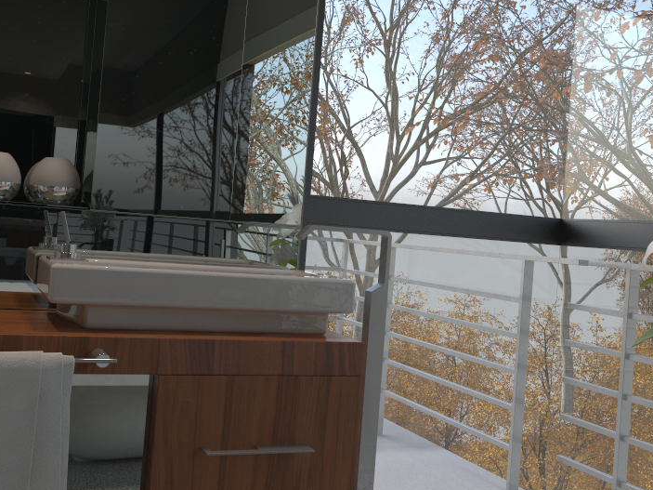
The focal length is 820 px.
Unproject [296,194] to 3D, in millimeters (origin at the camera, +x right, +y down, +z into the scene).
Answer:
(-89, -151, 2463)

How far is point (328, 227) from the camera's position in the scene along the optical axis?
7.23ft

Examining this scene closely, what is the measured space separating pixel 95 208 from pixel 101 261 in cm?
17

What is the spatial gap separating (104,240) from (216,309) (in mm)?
472

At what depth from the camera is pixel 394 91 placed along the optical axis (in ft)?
77.4

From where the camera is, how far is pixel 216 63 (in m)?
2.33

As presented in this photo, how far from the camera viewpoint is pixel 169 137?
89.9 inches

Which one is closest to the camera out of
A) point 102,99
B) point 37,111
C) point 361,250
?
point 102,99

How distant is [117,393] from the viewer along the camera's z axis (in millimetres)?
1862

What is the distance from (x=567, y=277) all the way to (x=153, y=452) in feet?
107

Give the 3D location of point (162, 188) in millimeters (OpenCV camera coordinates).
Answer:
(-459, -158, 2281)

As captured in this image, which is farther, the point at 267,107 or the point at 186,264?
the point at 267,107

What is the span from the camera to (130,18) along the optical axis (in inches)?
87.5

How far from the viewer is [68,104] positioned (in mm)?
2393

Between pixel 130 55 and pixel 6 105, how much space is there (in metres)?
0.41

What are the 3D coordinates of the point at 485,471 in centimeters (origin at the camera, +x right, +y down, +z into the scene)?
(148, 211, 783)

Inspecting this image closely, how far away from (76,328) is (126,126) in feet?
2.04

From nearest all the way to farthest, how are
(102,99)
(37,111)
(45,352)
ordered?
(45,352)
(102,99)
(37,111)

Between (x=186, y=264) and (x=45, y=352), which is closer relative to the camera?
(x=45, y=352)

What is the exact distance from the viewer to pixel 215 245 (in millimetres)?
2370

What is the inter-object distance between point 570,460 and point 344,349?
5.87 meters

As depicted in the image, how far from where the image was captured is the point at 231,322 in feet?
6.65

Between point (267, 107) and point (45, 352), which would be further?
point (267, 107)
